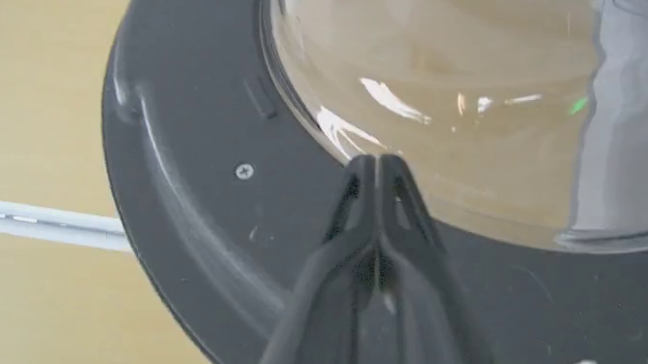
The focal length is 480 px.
Give me the range from the camera to the spot at pixel column 68, row 361. Roughly is fine.
Answer: 0.82 m
Is the spot at pixel column 0, row 94 at less than 2 m from the camera? True or false?
Answer: True
What depth would a depth sensor at the camera report for the spot at pixel column 64, row 10? Roughly is fine.
Answer: 0.85 m
Using depth, how far is the spot at pixel column 68, row 361 from the spot at pixel column 36, row 53? Roughly is fine.
Answer: 0.52 m
Give me the range from the camera to the spot at pixel column 38, row 230. Roughly is fine.
Answer: 0.84 m
Say the depth of the spot at pixel column 36, row 53. Roughly is fine.
Answer: 0.85 m
